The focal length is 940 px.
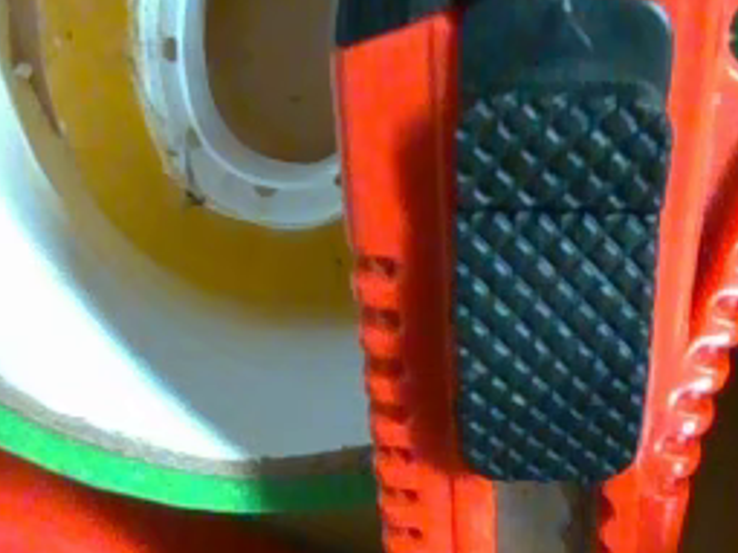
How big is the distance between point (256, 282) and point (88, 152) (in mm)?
26

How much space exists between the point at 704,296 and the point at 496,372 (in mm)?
16

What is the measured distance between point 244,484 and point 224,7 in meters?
0.061

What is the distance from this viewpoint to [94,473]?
0.308 feet

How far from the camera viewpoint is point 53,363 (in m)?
0.099

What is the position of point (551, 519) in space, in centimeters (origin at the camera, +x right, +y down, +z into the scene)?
(1.4, 1.9, 7.1)

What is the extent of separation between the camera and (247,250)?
0.411 ft

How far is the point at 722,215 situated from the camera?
0.203 ft

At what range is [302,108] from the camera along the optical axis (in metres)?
0.126

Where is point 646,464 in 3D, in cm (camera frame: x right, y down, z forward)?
(2.1, 1.4, 6.7)

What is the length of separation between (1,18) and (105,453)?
0.056 metres

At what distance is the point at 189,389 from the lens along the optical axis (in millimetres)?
106

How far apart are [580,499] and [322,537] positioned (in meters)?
0.082

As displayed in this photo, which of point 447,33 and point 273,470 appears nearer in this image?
point 447,33

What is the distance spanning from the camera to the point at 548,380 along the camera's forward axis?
2.44 inches

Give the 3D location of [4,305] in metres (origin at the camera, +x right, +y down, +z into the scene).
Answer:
(-0.036, 0.003, 0.102)

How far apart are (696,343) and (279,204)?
7.2 centimetres

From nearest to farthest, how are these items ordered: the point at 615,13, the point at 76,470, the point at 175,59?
the point at 615,13
the point at 76,470
the point at 175,59

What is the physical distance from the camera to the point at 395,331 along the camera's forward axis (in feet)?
0.220

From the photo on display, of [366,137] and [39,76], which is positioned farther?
[39,76]

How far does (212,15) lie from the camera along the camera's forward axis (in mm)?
124

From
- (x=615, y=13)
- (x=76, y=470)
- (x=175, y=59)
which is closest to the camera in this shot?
(x=615, y=13)

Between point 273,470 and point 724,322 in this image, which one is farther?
point 273,470
